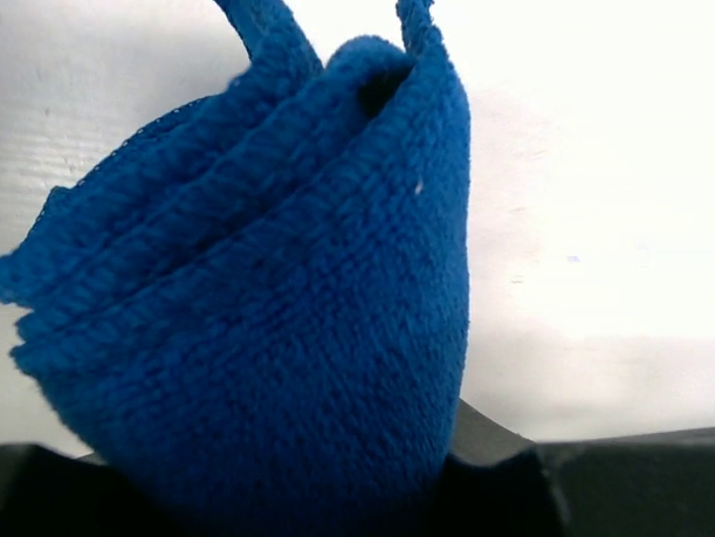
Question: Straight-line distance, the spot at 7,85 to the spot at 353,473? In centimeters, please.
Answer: That's roughly 14.5 centimeters.

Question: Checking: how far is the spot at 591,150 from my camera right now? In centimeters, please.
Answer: Roughly 19.6 centimeters.

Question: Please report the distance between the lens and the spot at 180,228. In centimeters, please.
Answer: Somewhere near 5.3 centimeters.

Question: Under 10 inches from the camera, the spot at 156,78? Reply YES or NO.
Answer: YES

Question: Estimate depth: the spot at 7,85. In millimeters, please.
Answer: Around 131 millimeters.

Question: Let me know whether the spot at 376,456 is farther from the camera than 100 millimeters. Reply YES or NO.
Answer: NO

